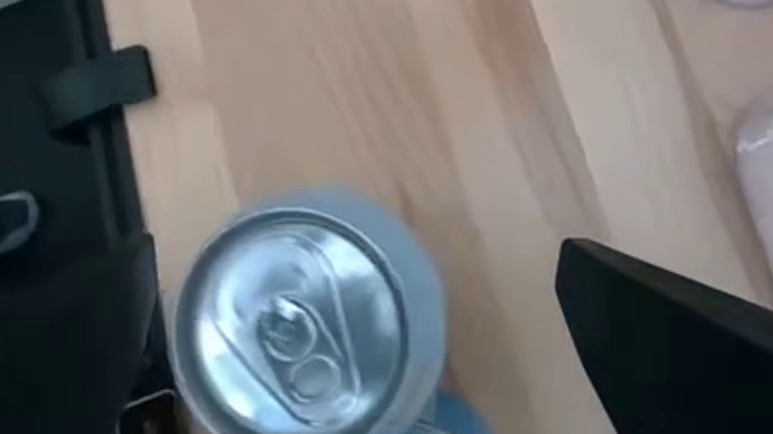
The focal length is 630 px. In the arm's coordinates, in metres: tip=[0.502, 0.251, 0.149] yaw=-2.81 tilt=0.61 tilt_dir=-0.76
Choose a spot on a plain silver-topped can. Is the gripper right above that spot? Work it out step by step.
Plain silver-topped can: at (307, 346)
Going straight down, the gripper lands at: (388, 253)
Offset right in the image ≈ -0.017 m
Offset up in the image ≈ -0.019 m
Image right, in the arm's axes = (cos(yaw), sin(yaw)) = (cos(-2.81), sin(-2.81)) = (-0.946, -0.326)
Image up, in the arm's axes = (-sin(yaw), cos(yaw)) = (0.326, -0.946)
Move = offset right × image right + offset up × image up = -0.017 × (-0.946, -0.326) + (-0.019) × (0.326, -0.946) = (0.010, 0.024) m
Target = tip + move = (0.502, 0.251) + (0.010, 0.024) = (0.512, 0.275) m
Length of the move = √(0.010² + 0.024²) = 0.026 m
Lined up (within 0.02 m)? 0.026 ≥ 0.02, so no
